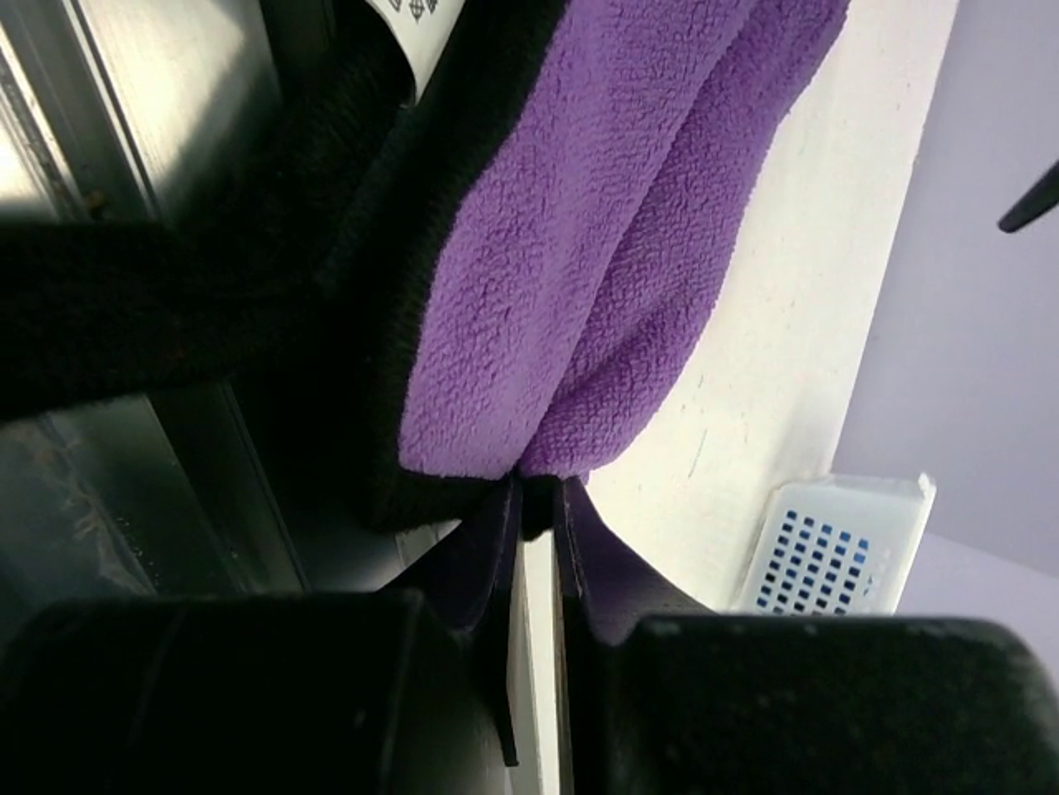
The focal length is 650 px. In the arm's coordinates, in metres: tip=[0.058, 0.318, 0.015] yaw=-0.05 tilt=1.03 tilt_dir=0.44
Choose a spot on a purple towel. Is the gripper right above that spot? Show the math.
Purple towel: at (596, 249)
Going straight down, the gripper lands at: (495, 470)
Error right in the picture ≈ 0.011 m
Error up in the picture ≈ 0.053 m
Picture right, in the arm's axes = (cos(yaw), sin(yaw)) = (cos(-0.05), sin(-0.05)) = (0.999, -0.050)
Picture up, in the arm's axes = (-sin(yaw), cos(yaw)) = (0.050, 0.999)
Move = error right × picture right + error up × picture up = 0.011 × (0.999, -0.050) + 0.053 × (0.050, 0.999) = (0.014, 0.052) m
Goal = tip + move = (0.058, 0.318) + (0.014, 0.052) = (0.072, 0.370) m
Distance to move = √(0.014² + 0.052²) = 0.054 m
Lined up (within 0.02 m)? 0.054 ≥ 0.02, so no
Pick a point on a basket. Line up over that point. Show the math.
Basket: at (828, 547)
Going straight down, the gripper lands at: (495, 470)
Error right in the picture ≈ 0.329 m
Error up in the picture ≈ -0.221 m
Picture right, in the arm's axes = (cos(yaw), sin(yaw)) = (cos(-0.05), sin(-0.05)) = (0.999, -0.050)
Picture up, in the arm's axes = (-sin(yaw), cos(yaw)) = (0.050, 0.999)
Move = error right × picture right + error up × picture up = 0.329 × (0.999, -0.050) + (-0.221) × (0.050, 0.999) = (0.318, -0.237) m
Goal = tip + move = (0.058, 0.318) + (0.318, -0.237) = (0.376, 0.081) m
Distance to move = √(0.318² + (-0.237)²) = 0.397 m
Lined up before moving (within 0.02 m)? 0.397 ≥ 0.02, so no
